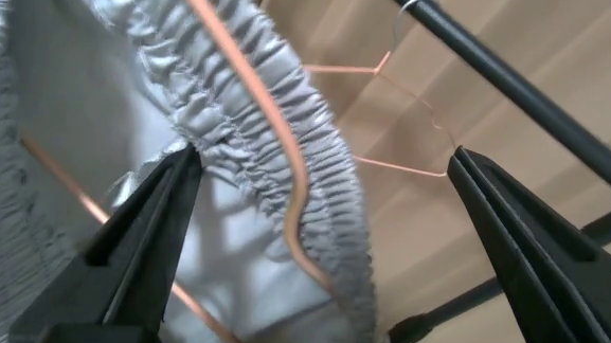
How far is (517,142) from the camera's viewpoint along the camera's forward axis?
1.559ft

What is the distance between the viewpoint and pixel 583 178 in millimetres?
451

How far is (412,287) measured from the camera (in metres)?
0.688

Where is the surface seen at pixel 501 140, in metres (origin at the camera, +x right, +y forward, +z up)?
(0.276, 0.484, 0.044)

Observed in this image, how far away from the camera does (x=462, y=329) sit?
0.670 metres

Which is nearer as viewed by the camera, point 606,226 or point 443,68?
point 606,226

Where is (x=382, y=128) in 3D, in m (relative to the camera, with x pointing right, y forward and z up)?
(0.127, 0.566, 0.070)

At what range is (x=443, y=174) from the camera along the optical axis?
55.7 centimetres

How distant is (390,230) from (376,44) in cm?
33.7

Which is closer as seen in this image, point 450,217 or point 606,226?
point 606,226

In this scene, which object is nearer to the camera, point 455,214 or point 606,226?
point 606,226

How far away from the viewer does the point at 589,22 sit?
366 millimetres

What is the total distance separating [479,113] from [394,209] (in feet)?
0.740

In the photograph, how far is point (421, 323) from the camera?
17.81 inches

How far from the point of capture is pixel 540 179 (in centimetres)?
47.9

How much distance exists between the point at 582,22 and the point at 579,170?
190mm

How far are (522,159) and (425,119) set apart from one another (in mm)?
144

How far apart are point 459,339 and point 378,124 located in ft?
1.546

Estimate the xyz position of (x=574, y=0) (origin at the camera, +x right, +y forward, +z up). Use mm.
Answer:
(287, 365, 182)

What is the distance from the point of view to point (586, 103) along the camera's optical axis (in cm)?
40.6

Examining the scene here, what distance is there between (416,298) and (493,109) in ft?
1.343
